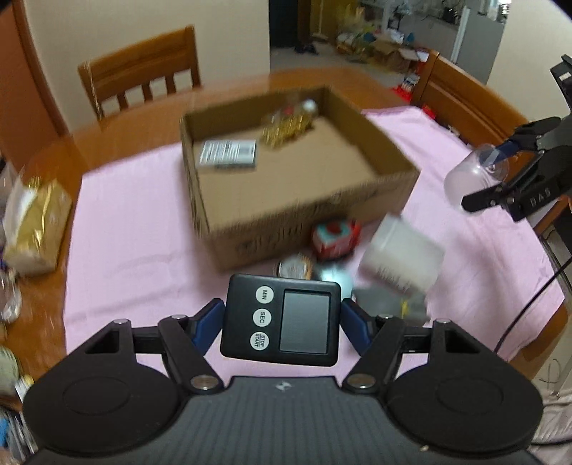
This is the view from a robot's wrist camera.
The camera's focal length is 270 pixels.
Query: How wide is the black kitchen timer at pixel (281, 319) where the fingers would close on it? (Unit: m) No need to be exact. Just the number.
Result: 0.06
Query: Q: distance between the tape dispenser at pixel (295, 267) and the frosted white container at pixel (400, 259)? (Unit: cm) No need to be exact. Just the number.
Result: 11
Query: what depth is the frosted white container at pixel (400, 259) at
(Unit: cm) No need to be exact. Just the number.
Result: 25
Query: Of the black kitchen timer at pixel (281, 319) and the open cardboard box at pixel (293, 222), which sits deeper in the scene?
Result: open cardboard box
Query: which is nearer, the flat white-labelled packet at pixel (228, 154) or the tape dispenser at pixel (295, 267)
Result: tape dispenser
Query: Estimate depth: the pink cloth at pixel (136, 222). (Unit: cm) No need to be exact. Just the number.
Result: 33
